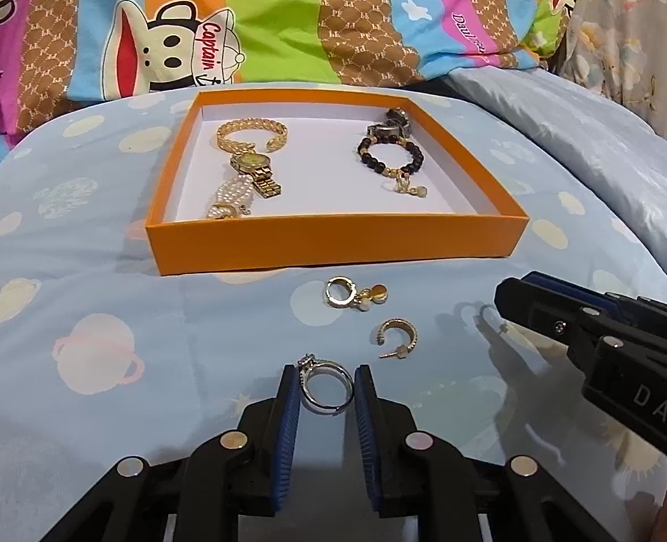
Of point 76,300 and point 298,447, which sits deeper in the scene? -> point 76,300
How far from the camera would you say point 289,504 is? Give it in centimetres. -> That's 9.8 centimeters.
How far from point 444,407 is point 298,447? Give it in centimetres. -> approx 6.2 centimeters
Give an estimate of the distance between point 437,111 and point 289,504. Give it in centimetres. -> Somewhere around 43.4 centimeters.
